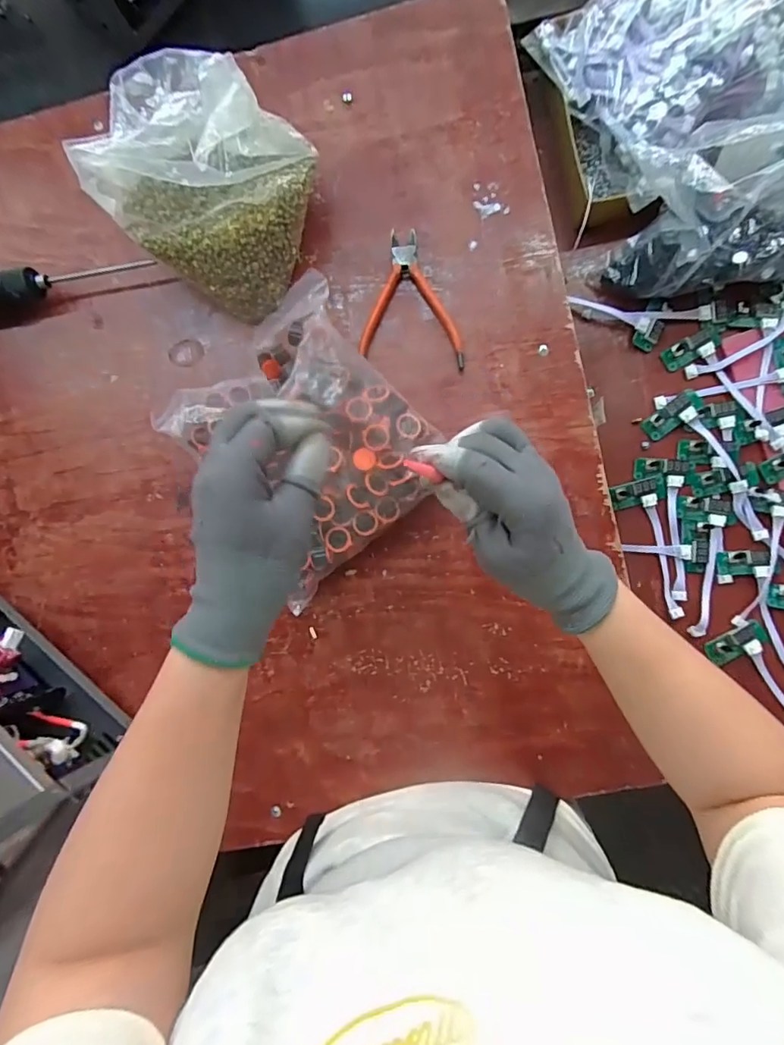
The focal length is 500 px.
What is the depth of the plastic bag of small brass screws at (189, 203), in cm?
43.2
